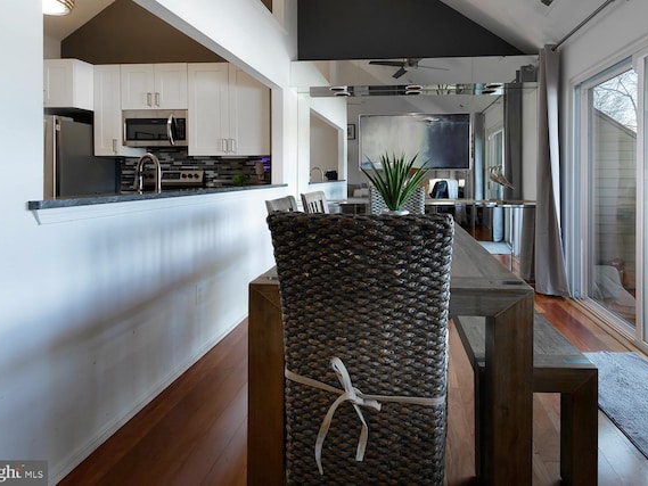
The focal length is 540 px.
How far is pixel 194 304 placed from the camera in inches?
124

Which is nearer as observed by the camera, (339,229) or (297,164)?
(339,229)

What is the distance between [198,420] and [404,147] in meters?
4.35

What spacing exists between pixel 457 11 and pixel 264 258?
3477 mm

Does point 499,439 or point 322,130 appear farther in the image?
point 322,130

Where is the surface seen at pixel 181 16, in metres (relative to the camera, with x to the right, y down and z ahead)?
(-0.78, -1.24, 2.98)

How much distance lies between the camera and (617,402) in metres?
2.51

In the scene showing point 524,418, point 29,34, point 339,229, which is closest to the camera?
point 339,229

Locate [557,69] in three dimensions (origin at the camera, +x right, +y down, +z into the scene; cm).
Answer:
(211, -156, 485)

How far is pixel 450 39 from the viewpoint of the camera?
19.4 ft

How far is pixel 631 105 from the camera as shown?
363cm

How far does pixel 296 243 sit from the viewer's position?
1.22 meters

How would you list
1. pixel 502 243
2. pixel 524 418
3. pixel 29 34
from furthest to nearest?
1. pixel 502 243
2. pixel 29 34
3. pixel 524 418

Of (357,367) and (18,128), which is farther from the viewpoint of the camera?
(18,128)

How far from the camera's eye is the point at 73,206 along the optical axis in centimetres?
188

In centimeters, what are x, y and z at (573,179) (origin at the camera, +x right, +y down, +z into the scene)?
(222, -57, 478)

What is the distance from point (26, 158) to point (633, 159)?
3595 millimetres

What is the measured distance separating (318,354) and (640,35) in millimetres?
3138

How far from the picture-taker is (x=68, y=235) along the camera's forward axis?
1.89m

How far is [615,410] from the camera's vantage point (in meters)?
2.42

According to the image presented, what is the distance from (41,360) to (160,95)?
4.25m

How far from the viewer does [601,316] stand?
4.12 meters

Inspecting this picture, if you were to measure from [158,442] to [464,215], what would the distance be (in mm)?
4371
